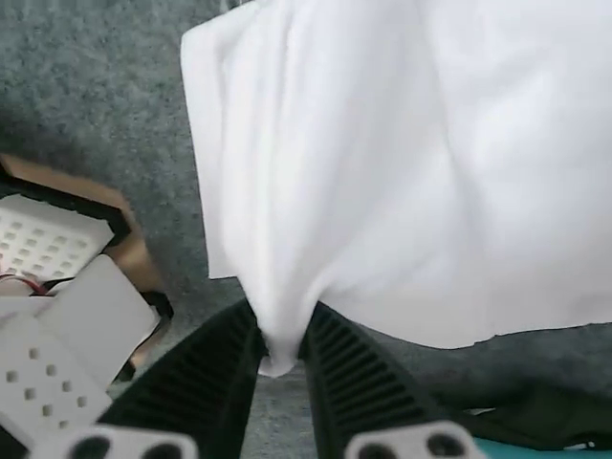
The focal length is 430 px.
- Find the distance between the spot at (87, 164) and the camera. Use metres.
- 0.204 m
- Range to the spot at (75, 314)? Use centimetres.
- 18.4 cm
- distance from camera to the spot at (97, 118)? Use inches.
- 7.5 in
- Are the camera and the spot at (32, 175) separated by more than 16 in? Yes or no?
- no
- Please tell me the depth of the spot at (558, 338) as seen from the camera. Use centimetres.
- 20.9 cm
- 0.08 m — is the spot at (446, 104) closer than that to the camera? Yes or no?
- no
